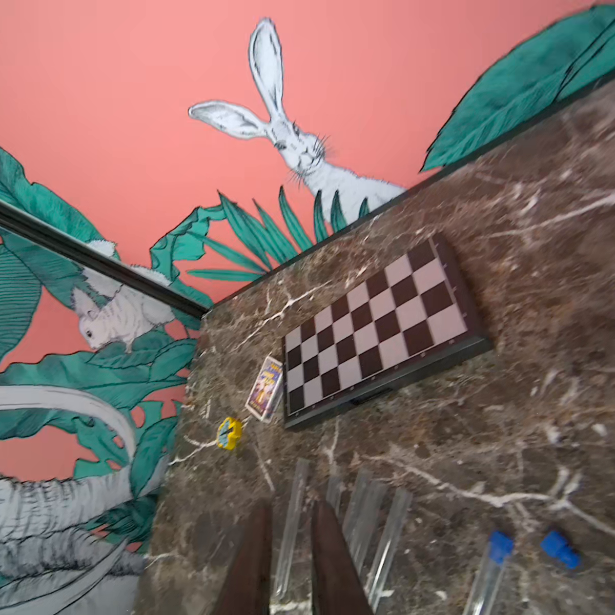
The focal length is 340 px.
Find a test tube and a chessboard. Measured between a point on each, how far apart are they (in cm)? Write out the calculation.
Test tube: pixel (500, 543), depth ≈ 27.4 cm
Chessboard: pixel (401, 329), depth ≈ 39.8 cm
Difference in the image plane ≈ 15.8 cm
Depth difference = 39.8 - 27.4 = 12.4 cm
Straight-line distance = sqrt(difference in the image plane^2 + depth difference^2) = sqrt(15.8^2 + 12.4^2) = 20.1 cm
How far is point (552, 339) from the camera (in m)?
0.310
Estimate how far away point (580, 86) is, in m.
0.402
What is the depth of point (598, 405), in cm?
27.0
